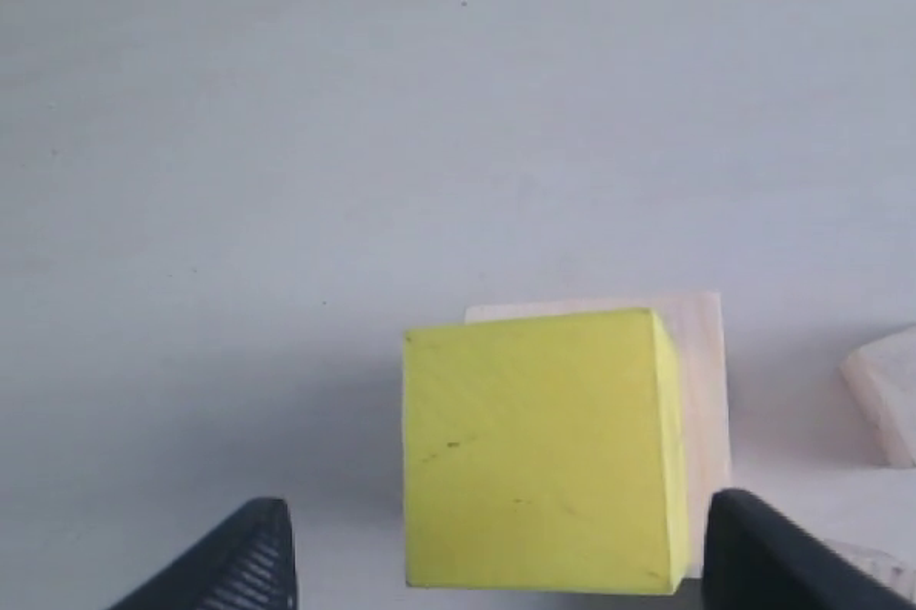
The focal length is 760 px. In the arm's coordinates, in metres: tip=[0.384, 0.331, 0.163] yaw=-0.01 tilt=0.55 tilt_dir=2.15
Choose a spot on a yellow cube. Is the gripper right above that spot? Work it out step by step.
Yellow cube: at (544, 426)
Going straight down, the gripper lands at: (561, 513)
Error right in the picture ≈ -0.004 m
Error up in the picture ≈ 0.019 m
Picture right, in the arm's axes = (cos(yaw), sin(yaw)) = (cos(-0.01), sin(-0.01)) = (1.000, -0.010)
Picture up, in the arm's axes = (-sin(yaw), cos(yaw)) = (0.010, 1.000)
Move = error right · picture right + error up · picture up = -0.004 · (1.000, -0.010) + 0.019 · (0.010, 1.000) = (-0.004, 0.019) m
Goal = tip + move = (0.384, 0.331) + (-0.004, 0.019) = (0.380, 0.350) m
Distance to move = √((-0.004)² + 0.019²) = 0.019 m
Lined up (within 0.02 m)? 0.019 < 0.02, so yes
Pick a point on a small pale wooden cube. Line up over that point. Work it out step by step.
Small pale wooden cube: at (913, 380)
Going straight down, the gripper lands at: (561, 513)
Error right in the picture ≈ 0.088 m
Error up in the picture ≈ 0.033 m
Picture right, in the arm's axes = (cos(yaw), sin(yaw)) = (cos(-0.01), sin(-0.01)) = (1.000, -0.010)
Picture up, in the arm's axes = (-sin(yaw), cos(yaw)) = (0.010, 1.000)
Move = error right · picture right + error up · picture up = 0.088 · (1.000, -0.010) + 0.033 · (0.010, 1.000) = (0.088, 0.032) m
Goal = tip + move = (0.384, 0.331) + (0.088, 0.032) = (0.472, 0.363) m
Distance to move = √(0.088² + 0.032²) = 0.094 m
Lined up before moving (within 0.02 m)? 0.094 ≥ 0.02, so no
